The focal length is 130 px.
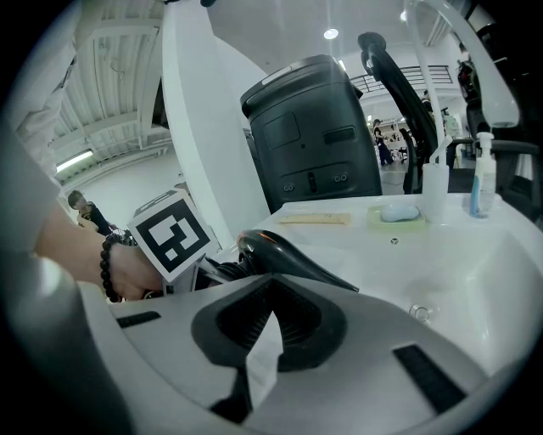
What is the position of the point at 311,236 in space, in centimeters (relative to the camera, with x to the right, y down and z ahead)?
(8.9, 5.6, 29.4)

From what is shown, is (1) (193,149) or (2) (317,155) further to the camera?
(2) (317,155)

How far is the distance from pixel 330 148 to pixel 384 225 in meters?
0.361

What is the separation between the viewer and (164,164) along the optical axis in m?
2.834

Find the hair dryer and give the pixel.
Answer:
(284, 255)

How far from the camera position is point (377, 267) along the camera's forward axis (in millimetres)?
168

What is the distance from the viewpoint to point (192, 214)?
0.114 m

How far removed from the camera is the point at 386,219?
0.227 metres

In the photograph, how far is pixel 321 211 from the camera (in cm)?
35.6

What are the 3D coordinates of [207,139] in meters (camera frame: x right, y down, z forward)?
(-0.243, -0.267, 0.400)

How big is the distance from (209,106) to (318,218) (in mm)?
580

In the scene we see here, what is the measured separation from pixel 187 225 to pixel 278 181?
0.548 metres

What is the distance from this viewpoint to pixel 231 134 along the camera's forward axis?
1.562ft

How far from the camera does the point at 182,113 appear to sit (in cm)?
34.1

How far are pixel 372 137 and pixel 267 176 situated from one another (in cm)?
52.2

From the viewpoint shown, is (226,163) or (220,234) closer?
(226,163)

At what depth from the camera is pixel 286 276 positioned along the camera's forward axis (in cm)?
9.6

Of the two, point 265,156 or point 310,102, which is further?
point 265,156
